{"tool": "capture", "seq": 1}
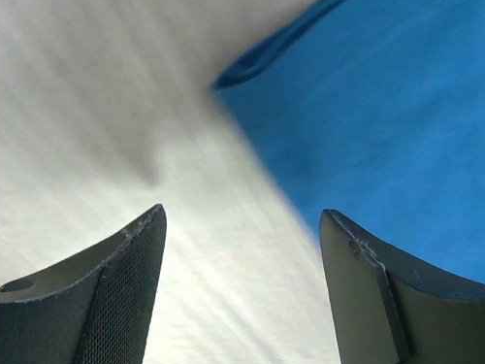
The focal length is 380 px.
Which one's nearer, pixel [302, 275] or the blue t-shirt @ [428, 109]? the blue t-shirt @ [428, 109]
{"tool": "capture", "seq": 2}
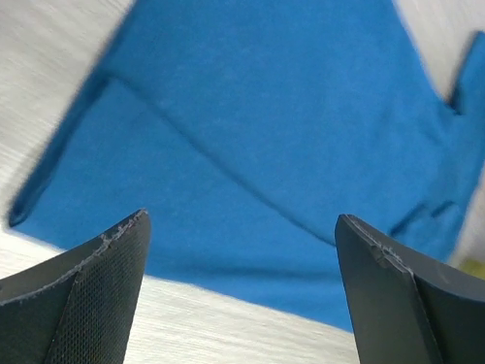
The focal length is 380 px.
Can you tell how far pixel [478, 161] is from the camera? 22.9 inches
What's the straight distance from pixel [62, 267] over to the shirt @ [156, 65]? 7.4 inches
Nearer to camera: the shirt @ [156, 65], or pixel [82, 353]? pixel [82, 353]
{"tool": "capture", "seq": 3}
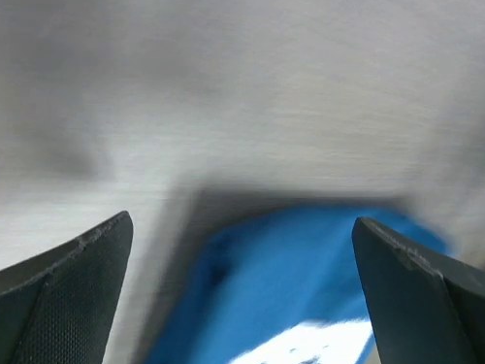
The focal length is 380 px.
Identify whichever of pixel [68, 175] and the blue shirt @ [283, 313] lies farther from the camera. the blue shirt @ [283, 313]
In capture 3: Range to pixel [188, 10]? 5.4 inches
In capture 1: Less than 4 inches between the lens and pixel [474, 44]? nope
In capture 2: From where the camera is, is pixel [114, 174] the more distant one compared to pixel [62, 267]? yep
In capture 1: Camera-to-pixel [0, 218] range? 6.0 inches
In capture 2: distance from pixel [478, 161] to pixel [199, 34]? 20.4 inches
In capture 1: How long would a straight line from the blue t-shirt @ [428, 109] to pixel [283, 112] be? 2.9 inches
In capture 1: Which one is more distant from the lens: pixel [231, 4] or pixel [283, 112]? pixel [283, 112]
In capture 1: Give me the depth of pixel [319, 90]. 6.2 inches
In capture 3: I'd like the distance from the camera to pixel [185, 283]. 8.8 inches
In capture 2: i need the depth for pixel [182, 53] 10.1 inches
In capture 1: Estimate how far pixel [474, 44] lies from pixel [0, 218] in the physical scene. 8.4 inches
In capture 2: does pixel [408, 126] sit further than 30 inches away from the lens nope
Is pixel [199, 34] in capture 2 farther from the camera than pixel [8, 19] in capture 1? yep
